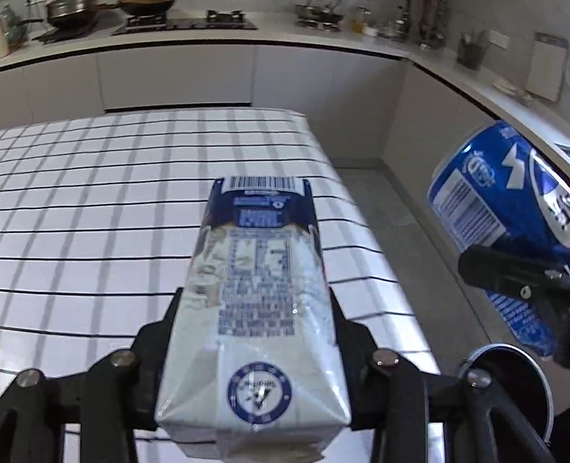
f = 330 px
distance from the spot at [342, 28] to the spot at [458, 117], in cm?

About 94cm

I'm trying to figure out if the spot at [342, 28] or the spot at [507, 337] is closer to the camera. Which?

The spot at [507, 337]

What's the distance between the spot at [444, 254] and the spot at [415, 194], in cm?

About 37cm

Would the spot at [458, 117] be farther from the viewpoint than the spot at [415, 194]? Reply YES or NO.

NO

camera to the spot at [439, 62] distance pls
I need it in cm.

About 146cm

The spot at [444, 254] — depth, in cm?

About 150cm

